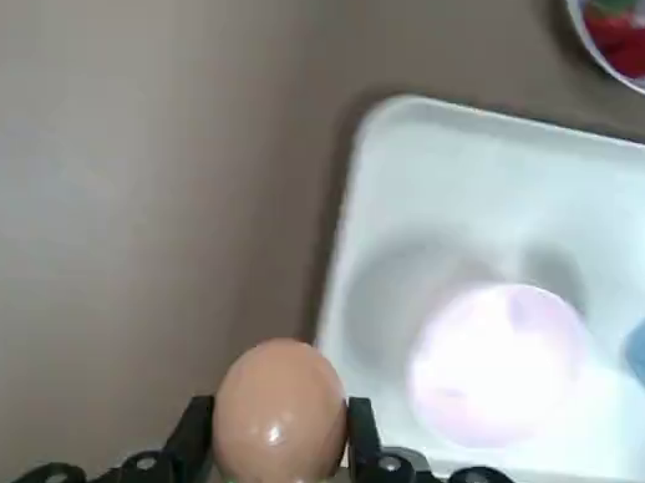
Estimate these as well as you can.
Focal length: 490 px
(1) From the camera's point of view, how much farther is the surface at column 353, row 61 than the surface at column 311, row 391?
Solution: 16.4 centimetres more distance.
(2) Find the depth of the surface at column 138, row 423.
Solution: Looks like 34.2 centimetres.
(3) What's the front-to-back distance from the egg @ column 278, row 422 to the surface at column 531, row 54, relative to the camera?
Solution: It's 18.2 centimetres deeper.
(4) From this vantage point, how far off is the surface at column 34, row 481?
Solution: It's 9.6 centimetres away.
